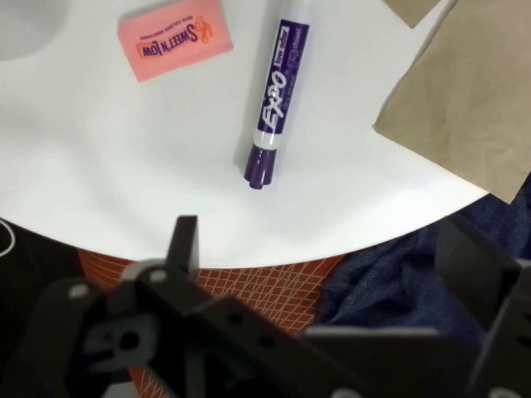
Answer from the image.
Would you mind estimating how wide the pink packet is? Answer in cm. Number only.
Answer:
3.5
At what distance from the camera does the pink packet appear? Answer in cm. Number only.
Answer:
25.9
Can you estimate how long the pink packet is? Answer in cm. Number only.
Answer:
6.2
